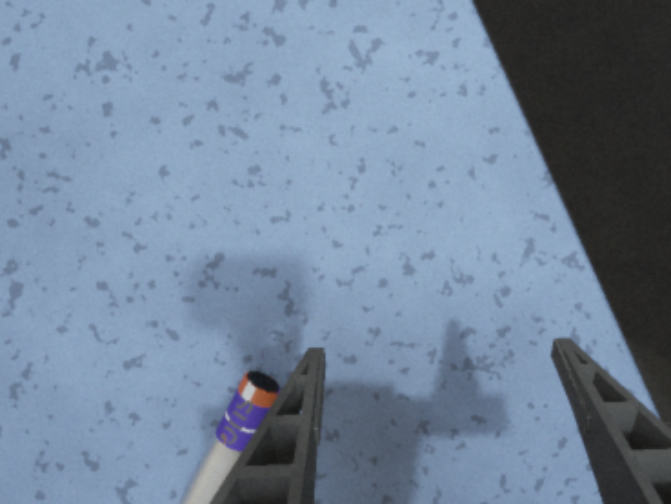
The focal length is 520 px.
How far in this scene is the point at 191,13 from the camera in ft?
0.784

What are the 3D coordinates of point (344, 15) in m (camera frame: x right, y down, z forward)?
(0.004, -0.114, 0.236)

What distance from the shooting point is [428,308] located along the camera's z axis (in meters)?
0.254

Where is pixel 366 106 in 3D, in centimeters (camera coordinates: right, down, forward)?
(1.5, -7.1, 24.1)

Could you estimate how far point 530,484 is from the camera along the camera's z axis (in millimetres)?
263

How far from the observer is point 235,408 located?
0.247 metres

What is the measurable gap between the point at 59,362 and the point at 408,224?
17.7 cm

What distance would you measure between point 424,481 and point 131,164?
0.207 metres

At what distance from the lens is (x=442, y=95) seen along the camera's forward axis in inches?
9.41

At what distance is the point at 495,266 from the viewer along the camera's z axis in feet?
0.818

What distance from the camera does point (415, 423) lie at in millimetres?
262

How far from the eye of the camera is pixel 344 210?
0.249m
